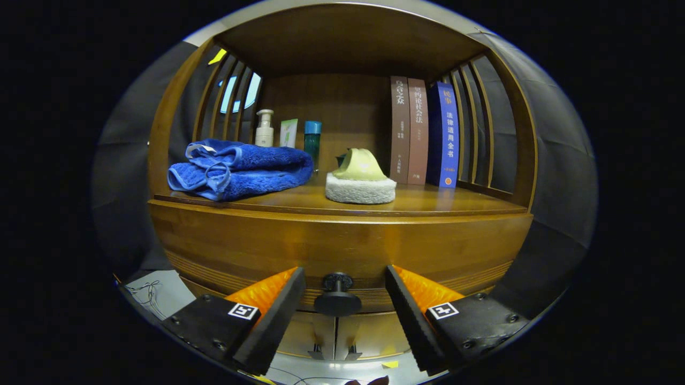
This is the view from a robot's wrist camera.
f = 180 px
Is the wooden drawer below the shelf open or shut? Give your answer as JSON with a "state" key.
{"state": "shut"}
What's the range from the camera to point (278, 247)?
12.6 cm
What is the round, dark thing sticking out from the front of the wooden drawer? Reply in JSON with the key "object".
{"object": "drawer knob"}
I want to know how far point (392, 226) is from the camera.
12.5 cm
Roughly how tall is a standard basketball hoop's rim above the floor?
A standard basketball rim is about 3.05 metres, or 10 feet, above the floor.
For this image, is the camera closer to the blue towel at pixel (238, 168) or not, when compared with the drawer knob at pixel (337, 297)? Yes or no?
No
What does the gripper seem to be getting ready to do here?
It seems to be lining up with the drawer's knob, perhaps to pull the drawer open.
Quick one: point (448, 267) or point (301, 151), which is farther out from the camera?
Point (301, 151)
